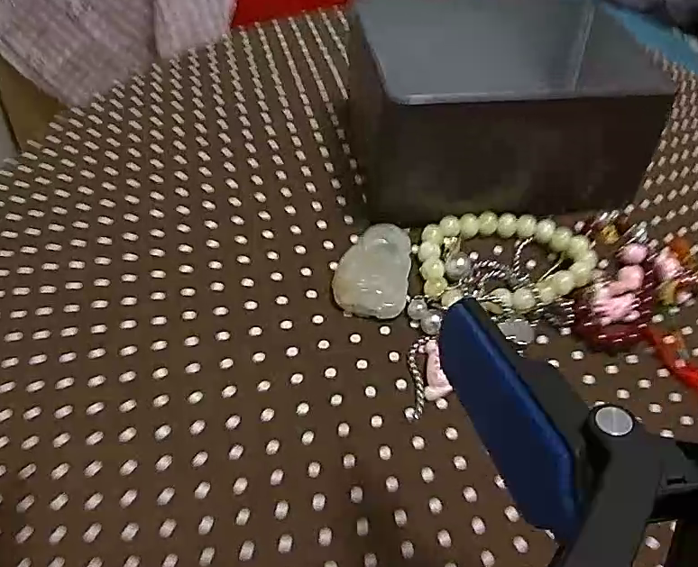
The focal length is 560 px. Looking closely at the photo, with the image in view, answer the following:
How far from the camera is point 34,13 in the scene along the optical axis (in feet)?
2.649

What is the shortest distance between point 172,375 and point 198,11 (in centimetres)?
81.1

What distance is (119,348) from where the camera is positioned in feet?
0.634

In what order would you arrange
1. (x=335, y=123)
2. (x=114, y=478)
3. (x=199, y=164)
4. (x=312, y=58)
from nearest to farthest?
1. (x=114, y=478)
2. (x=199, y=164)
3. (x=335, y=123)
4. (x=312, y=58)

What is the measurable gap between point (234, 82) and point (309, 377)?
193mm

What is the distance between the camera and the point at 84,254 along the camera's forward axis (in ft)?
0.716

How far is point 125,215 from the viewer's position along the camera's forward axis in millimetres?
234

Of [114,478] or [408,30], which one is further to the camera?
[408,30]

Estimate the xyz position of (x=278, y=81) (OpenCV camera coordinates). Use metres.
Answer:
(-0.039, -0.117, 0.306)

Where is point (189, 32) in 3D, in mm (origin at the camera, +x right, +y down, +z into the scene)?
(-259, -417, 833)

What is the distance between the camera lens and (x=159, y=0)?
794 mm

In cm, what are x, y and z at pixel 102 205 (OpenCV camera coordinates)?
(-11.3, -3.3, 23.6)

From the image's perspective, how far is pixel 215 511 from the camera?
0.529 ft

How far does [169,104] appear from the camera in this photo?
289mm

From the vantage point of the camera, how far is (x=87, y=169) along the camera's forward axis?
25.0cm

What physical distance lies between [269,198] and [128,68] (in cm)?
84.0

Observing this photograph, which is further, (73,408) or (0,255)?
(0,255)

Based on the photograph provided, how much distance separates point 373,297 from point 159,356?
8.2 cm

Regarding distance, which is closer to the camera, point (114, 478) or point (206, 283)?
point (114, 478)

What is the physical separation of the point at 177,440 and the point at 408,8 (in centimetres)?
21.8

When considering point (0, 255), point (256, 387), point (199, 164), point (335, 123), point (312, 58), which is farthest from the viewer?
point (312, 58)

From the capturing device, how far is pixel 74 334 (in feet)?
0.635

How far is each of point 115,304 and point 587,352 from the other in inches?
7.35
